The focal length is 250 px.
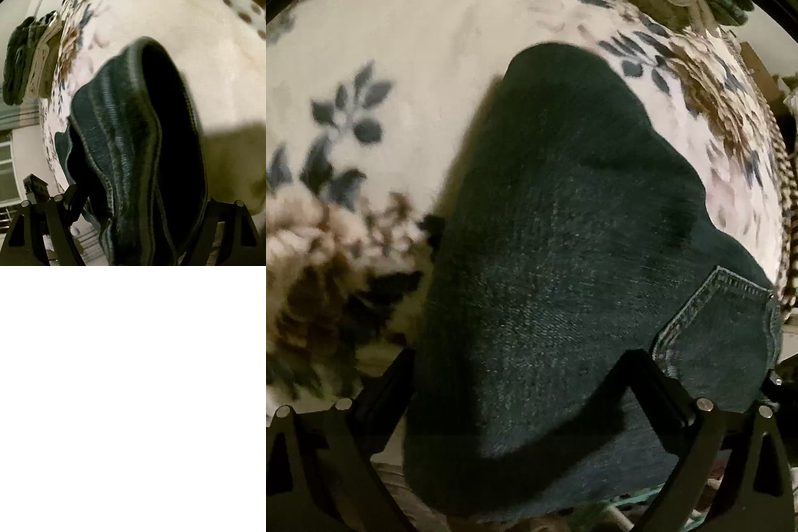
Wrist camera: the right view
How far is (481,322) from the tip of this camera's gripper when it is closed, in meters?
0.050

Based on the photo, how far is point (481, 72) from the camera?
0.102 metres

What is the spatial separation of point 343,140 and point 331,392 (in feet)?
0.434

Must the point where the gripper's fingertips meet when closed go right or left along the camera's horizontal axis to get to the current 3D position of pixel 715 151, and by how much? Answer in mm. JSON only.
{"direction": "right", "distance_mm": 164}

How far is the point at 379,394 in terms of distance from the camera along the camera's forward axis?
0.070m

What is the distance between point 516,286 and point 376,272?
7.2 centimetres

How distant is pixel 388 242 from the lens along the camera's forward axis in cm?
10.7

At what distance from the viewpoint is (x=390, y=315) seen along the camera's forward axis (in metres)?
0.108

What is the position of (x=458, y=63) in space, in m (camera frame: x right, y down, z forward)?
(-0.037, -0.107, 0.097)

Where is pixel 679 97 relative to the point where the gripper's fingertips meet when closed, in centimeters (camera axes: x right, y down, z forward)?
(12.6, -18.0, 2.0)

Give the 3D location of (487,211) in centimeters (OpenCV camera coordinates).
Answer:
(-1.6, -2.0, 9.0)

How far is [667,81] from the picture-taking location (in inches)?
5.72

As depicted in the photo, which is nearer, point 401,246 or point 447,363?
point 447,363

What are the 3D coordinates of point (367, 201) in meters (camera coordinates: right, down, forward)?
(-0.078, -0.032, 0.100)

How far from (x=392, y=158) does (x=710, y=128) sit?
24.7cm

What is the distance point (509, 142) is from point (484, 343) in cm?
7.7

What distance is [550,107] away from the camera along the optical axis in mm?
94

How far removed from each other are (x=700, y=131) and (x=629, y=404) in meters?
0.212

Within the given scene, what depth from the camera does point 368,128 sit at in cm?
9.2

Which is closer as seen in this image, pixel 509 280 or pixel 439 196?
pixel 509 280

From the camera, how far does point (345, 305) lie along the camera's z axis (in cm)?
9.9

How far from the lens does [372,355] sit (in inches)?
4.04

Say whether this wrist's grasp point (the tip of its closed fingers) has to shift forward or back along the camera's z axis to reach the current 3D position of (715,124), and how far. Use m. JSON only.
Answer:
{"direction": "forward", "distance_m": 0.035}

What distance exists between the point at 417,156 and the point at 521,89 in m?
0.057
